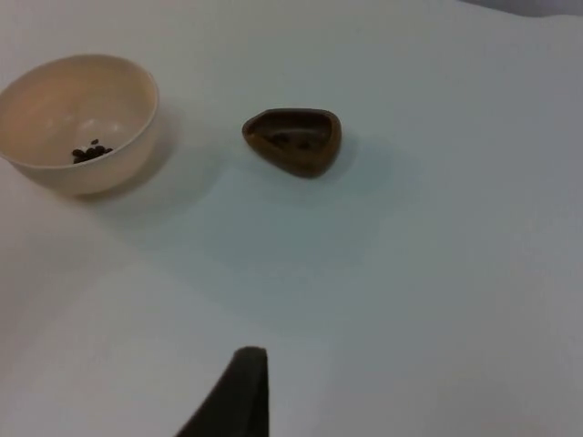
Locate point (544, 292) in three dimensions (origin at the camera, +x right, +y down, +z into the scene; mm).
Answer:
(192, 44, 423)

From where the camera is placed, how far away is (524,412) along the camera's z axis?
370mm

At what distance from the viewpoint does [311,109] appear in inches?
20.62

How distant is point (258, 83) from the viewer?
1.929ft

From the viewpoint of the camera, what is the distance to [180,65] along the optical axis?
2.006 feet

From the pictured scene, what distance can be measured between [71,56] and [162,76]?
10.6 centimetres

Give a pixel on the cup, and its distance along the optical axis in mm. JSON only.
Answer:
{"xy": [294, 140], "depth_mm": 516}

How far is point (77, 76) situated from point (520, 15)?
0.486 metres

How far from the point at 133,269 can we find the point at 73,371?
3.59 inches

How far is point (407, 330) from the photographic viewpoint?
41.0 centimetres

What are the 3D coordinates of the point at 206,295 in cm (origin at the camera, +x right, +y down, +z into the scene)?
(-6.6, 4.8, 43.6)

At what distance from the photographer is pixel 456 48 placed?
1.989ft

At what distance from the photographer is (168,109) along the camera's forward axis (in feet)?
1.867

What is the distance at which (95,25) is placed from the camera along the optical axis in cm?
66.2

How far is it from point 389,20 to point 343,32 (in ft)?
0.187

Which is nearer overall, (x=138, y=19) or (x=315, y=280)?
(x=315, y=280)

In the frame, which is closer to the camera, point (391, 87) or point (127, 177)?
point (127, 177)
